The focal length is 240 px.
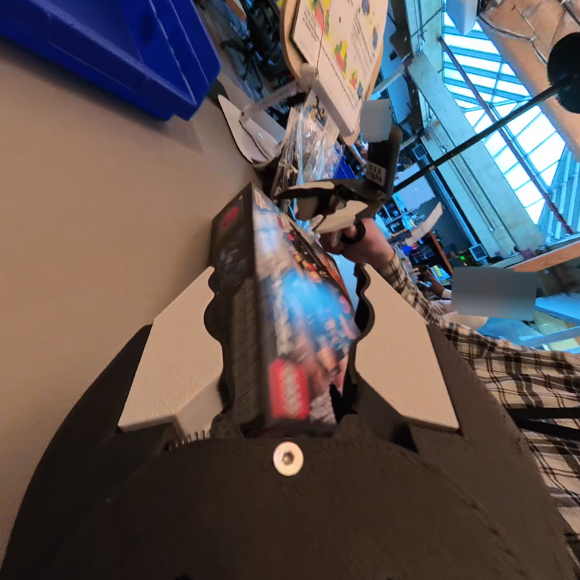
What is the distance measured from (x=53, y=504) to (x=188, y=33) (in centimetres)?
44.9

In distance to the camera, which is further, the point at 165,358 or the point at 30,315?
the point at 30,315

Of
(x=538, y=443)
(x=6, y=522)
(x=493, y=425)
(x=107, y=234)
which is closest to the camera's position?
(x=493, y=425)

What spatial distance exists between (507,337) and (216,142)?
615.1 centimetres

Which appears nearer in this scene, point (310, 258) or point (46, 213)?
point (46, 213)

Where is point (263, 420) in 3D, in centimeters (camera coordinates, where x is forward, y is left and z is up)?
(13.6, 1.5, -7.3)

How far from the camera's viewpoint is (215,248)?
10.39 inches

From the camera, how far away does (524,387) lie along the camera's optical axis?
13.96 inches

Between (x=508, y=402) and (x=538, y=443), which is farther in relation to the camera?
(x=508, y=402)

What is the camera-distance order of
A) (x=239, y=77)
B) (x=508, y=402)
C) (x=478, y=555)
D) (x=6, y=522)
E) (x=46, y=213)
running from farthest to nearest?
(x=239, y=77), (x=508, y=402), (x=46, y=213), (x=6, y=522), (x=478, y=555)

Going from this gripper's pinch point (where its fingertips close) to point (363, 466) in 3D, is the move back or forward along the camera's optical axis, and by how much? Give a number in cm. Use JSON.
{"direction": "back", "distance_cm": 10.4}

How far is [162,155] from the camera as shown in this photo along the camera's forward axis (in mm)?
294

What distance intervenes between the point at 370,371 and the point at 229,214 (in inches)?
9.84

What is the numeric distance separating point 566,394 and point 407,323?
430 millimetres

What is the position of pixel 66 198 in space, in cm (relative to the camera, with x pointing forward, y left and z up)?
(18.8, 17.3, 7.1)

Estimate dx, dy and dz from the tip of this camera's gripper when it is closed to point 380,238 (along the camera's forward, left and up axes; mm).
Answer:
(264, -154, 72)

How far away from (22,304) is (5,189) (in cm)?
8.2

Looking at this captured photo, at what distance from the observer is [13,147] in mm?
175

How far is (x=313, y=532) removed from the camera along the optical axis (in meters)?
0.040

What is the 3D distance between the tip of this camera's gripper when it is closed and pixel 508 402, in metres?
0.400

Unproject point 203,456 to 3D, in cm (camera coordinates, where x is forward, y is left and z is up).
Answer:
(4.9, 1.8, -3.4)

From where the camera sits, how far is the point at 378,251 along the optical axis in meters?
0.417

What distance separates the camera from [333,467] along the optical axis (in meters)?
0.048

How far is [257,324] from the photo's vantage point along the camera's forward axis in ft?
0.568

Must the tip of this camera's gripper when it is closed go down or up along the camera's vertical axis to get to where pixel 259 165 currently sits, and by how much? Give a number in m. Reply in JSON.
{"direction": "up", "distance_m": 0.223}

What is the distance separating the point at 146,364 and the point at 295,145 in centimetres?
45.5

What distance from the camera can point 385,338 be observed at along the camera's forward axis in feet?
0.271
